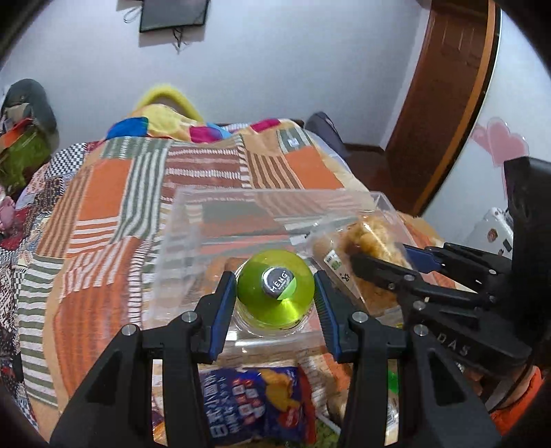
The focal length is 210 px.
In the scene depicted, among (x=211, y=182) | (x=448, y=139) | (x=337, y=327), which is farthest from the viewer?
(x=448, y=139)

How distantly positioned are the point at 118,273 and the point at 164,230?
0.420 ft

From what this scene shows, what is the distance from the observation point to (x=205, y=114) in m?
1.25

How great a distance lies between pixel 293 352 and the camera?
0.570 ft

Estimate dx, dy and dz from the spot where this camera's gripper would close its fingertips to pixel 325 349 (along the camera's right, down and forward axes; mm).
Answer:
(49, 90, 47)

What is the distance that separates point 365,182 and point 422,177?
0.66 metres

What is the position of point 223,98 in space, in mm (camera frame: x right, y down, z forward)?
(-354, -832, 1206)

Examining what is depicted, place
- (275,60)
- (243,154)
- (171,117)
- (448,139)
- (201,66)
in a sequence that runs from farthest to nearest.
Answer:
(448,139) → (275,60) → (201,66) → (171,117) → (243,154)

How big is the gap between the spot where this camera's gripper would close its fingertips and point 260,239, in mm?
137

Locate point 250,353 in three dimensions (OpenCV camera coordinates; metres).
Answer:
(-0.024, 0.120, 0.169)

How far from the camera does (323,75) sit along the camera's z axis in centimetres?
128.8

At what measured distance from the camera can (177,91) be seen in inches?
41.09

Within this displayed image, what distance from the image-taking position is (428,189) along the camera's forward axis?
102.8 cm

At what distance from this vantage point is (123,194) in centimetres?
37.0

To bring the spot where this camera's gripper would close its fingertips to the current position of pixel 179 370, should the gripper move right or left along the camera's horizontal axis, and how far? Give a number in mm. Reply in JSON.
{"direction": "left", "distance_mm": 29}

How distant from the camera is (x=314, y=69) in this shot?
1234 millimetres

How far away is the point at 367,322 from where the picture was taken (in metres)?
0.07

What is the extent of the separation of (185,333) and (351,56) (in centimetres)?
186.9

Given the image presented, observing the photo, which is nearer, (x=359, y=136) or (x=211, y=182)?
(x=211, y=182)

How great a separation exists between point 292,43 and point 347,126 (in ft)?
3.08

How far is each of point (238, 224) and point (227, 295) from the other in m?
0.16

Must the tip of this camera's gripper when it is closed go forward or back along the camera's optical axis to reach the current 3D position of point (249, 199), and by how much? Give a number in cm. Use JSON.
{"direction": "forward", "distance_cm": 9.4}

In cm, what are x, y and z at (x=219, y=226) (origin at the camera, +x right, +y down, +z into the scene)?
(-6.8, 0.4, 24.6)

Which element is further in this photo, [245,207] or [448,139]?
[448,139]

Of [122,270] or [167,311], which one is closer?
[167,311]

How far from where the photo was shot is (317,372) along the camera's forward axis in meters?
0.16

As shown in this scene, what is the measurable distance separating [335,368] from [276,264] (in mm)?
141
